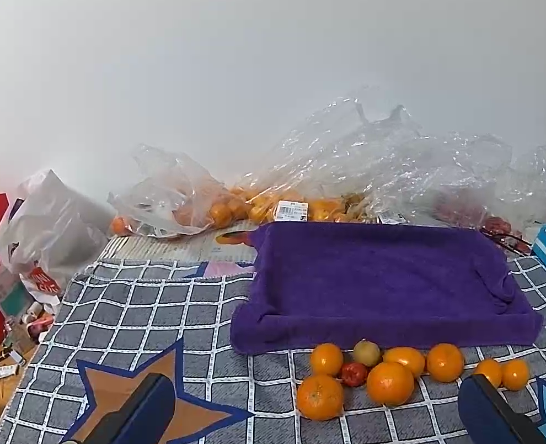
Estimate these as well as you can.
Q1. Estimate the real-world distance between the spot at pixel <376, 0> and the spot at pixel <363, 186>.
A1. 343 millimeters.

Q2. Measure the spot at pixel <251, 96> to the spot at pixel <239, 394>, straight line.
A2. 478 millimeters.

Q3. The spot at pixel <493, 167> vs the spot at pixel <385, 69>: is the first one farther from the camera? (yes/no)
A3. No.

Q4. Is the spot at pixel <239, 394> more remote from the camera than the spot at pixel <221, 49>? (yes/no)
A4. No.

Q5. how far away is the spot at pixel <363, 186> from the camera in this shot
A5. 554 millimeters.

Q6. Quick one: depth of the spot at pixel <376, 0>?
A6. 483 millimeters.

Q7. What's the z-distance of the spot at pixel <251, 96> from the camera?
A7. 573 millimeters.

